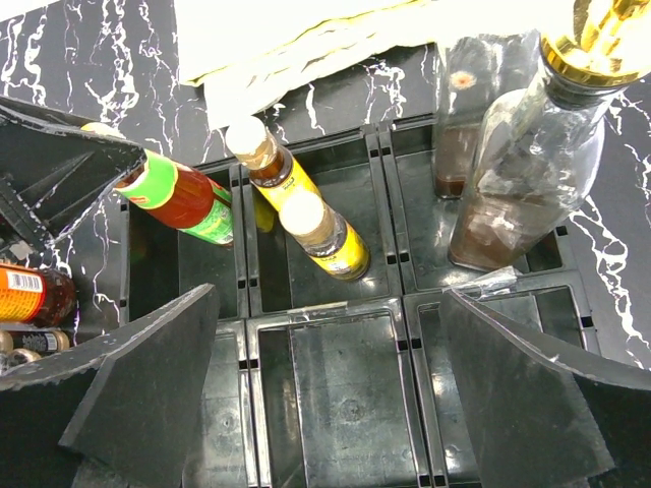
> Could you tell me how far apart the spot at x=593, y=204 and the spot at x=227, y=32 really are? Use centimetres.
about 42.7 centimetres
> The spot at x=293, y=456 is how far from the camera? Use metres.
about 0.328 metres
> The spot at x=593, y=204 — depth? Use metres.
about 0.351 metres
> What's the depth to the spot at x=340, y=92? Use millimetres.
about 433 millimetres
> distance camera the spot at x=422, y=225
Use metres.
about 0.379 metres
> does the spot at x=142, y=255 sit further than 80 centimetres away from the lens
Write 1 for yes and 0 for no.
0
